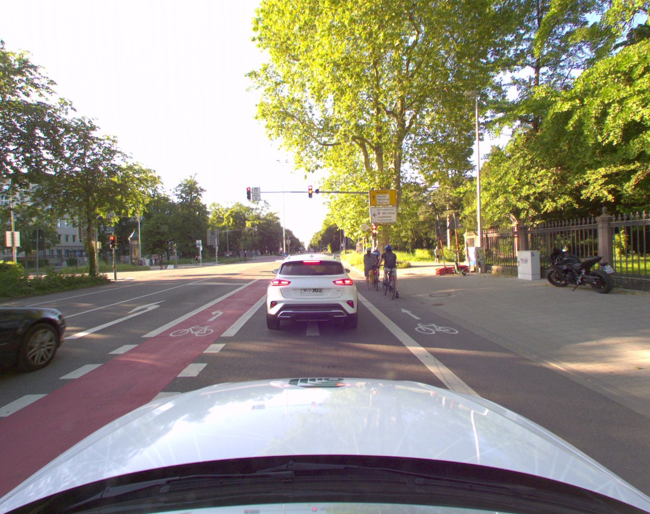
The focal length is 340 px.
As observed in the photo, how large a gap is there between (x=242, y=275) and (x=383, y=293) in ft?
40.2

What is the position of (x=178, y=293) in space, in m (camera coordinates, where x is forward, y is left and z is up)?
(12.79, 5.69, -1.37)

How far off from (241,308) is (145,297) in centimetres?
488

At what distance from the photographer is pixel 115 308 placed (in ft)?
31.0

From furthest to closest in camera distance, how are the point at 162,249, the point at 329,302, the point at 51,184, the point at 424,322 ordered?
the point at 162,249
the point at 51,184
the point at 424,322
the point at 329,302

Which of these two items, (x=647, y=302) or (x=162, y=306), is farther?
(x=162, y=306)

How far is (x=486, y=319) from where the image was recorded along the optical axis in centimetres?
735

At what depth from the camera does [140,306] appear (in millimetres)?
9684

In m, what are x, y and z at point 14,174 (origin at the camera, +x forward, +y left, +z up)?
(12.93, 12.49, 3.26)

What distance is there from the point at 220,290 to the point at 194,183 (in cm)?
5381

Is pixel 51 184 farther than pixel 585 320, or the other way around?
pixel 51 184

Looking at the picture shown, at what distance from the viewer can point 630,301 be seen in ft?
25.1

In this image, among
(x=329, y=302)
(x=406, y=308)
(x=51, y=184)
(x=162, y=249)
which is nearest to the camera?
(x=329, y=302)

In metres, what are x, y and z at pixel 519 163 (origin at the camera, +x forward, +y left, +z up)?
(16.35, -9.23, 4.39)

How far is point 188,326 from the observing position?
709 cm

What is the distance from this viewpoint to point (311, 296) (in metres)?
6.22

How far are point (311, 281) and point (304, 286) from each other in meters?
0.16

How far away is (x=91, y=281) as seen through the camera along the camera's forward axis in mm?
19257

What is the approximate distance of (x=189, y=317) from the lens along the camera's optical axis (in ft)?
26.1

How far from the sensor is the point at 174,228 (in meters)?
64.9

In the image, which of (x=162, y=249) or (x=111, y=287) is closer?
(x=111, y=287)

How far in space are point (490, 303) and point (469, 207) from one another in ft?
36.3

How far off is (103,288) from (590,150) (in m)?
21.2
